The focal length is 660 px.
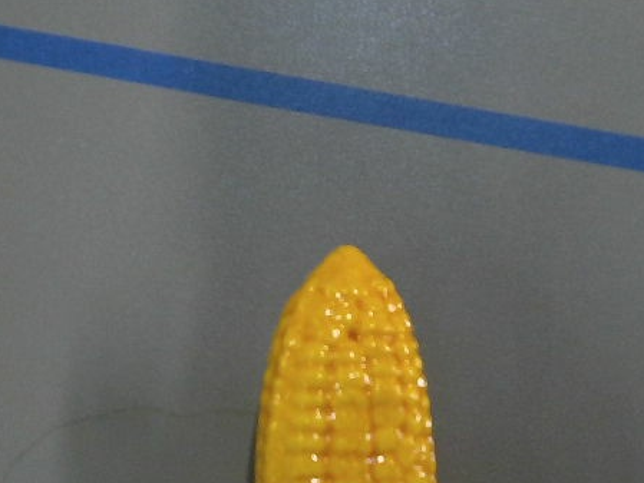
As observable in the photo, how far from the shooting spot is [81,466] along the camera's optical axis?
170mm

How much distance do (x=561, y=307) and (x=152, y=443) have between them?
0.379ft

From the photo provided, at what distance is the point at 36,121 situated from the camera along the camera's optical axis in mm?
184

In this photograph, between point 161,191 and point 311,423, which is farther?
point 161,191

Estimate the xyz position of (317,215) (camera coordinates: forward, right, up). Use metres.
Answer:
(0.183, -0.001, 0.007)

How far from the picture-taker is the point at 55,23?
0.618 feet

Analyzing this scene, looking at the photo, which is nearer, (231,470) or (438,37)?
(231,470)

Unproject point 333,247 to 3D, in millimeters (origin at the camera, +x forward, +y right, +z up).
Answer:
(182, 3, -2)

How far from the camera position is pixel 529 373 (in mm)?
179

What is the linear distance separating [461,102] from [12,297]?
135 millimetres

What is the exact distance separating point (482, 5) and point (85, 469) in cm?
17.0

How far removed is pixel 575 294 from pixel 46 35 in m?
0.166

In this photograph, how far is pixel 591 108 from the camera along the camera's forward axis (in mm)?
191

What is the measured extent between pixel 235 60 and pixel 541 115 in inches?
3.50

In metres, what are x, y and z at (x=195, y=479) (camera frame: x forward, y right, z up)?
(0.171, -0.033, -0.062)

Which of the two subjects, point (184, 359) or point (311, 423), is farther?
point (184, 359)

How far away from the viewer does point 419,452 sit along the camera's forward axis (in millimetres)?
142

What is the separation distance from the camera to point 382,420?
0.140 metres

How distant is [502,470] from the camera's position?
0.175m

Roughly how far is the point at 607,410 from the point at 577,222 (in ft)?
0.169

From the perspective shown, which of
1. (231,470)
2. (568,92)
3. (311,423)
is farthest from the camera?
(568,92)

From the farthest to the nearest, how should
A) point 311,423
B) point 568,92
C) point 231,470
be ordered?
point 568,92, point 231,470, point 311,423

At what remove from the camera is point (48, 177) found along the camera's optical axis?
0.595 feet
